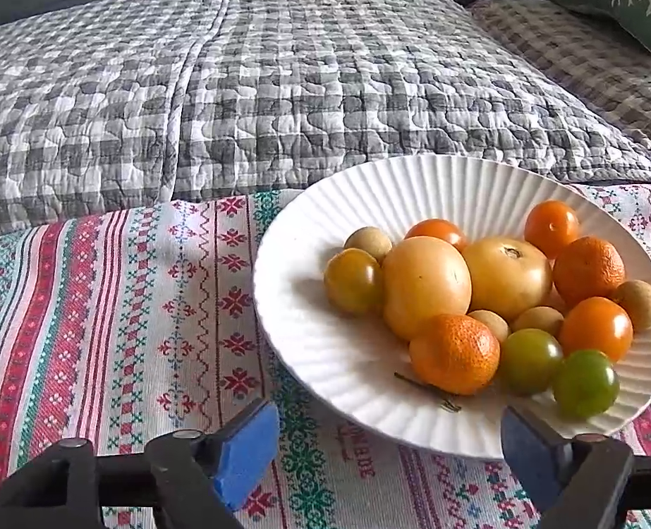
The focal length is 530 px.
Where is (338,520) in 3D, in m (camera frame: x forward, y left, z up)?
(0.196, -0.003, -0.103)

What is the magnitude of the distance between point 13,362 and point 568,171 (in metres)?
0.38

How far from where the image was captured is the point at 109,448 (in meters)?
0.21

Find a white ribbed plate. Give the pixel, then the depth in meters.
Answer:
(477, 175), 0.320 meters

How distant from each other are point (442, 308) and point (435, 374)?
3.5cm

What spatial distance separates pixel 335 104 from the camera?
364 millimetres

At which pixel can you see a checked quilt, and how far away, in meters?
(195, 90), 0.370 meters

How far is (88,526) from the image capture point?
65 millimetres

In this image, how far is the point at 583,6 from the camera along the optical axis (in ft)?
1.98

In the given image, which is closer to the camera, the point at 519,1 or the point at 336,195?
the point at 336,195

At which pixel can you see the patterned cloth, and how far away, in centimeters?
(53,337), 26.6 centimeters

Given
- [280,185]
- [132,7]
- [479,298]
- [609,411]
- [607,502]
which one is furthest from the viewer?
[132,7]

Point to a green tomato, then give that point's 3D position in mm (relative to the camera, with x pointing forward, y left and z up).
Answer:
(586, 383), at (182, -100, -46)

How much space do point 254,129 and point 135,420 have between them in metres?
0.21

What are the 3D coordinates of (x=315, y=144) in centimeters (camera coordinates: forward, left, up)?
(35.6, 0.8, 8.2)

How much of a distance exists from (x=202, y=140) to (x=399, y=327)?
0.663 ft

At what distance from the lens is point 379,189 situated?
31.3 cm

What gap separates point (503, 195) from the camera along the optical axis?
0.31 meters

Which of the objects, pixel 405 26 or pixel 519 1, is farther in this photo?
pixel 519 1

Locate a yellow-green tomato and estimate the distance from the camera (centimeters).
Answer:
(353, 282), 24.2 centimeters

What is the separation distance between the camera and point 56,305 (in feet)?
0.93

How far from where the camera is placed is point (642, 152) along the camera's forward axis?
36.2cm
